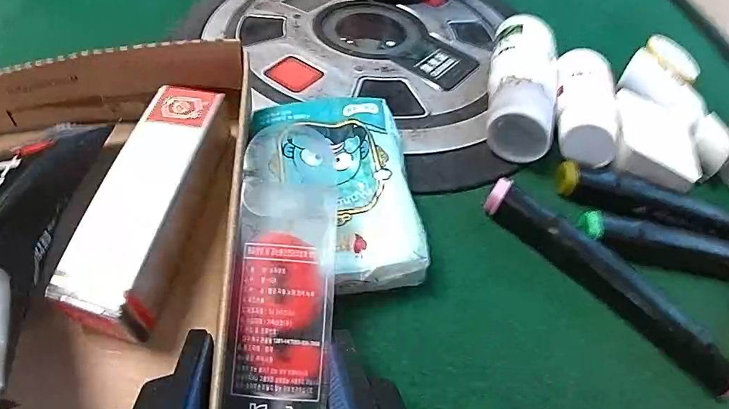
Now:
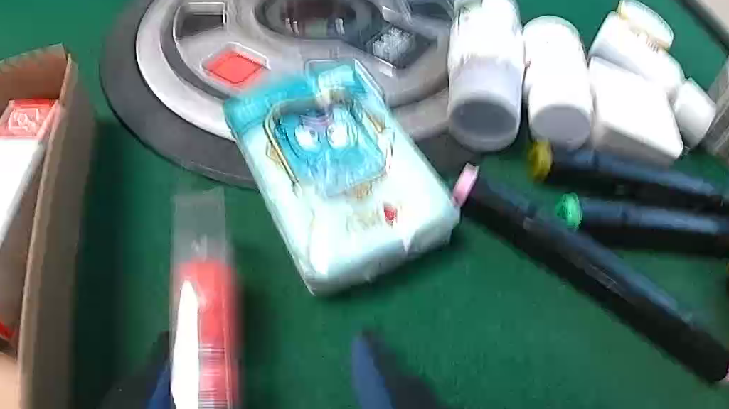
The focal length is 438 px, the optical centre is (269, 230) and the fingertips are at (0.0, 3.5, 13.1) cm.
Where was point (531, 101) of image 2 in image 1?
[562, 123]
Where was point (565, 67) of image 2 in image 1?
[596, 94]
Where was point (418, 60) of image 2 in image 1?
[461, 79]
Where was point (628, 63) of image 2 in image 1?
[653, 96]
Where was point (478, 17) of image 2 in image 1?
[517, 45]
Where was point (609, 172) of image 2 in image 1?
[630, 193]
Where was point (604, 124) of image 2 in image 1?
[628, 148]
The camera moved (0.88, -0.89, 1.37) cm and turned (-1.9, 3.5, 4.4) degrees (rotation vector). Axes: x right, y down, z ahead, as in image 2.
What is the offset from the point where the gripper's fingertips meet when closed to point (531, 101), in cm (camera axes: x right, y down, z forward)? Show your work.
In image 1: (562, 123)
Lens distortion: too large to triangulate
Depth by eye ≈ 14.4 cm
Right of the camera ≈ 10.2 cm
Down from the camera ≈ -5.0 cm
From the fingertips = (right, down, depth) − fingertips = (10.2, -5.0, 14.4) − (0.0, 3.5, 13.1) = (10.2, -8.5, 1.3) cm
Would closing now pinch that exact spot? no
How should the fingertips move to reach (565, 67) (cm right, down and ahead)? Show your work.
In image 1: (596, 94)
Lens distortion: too large to triangulate
Depth by eye ≈ 14.0 cm
Right of the camera ≈ 12.1 cm
Down from the camera ≈ -6.7 cm
From the fingertips = (right, down, depth) − fingertips = (12.1, -6.7, 14.0) − (0.0, 3.5, 13.1) = (12.1, -10.2, 0.9) cm
Would closing now pinch that exact spot? no
